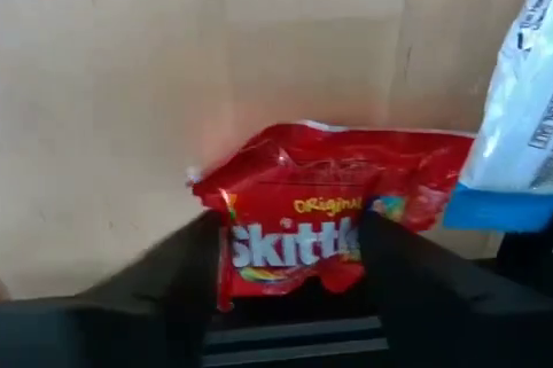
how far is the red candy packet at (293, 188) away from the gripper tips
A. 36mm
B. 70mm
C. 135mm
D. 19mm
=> D
